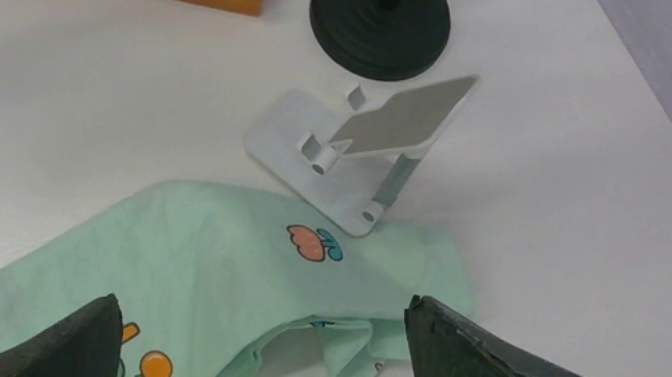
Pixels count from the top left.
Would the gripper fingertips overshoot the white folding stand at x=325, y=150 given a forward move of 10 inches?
yes

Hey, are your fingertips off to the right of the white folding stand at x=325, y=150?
no

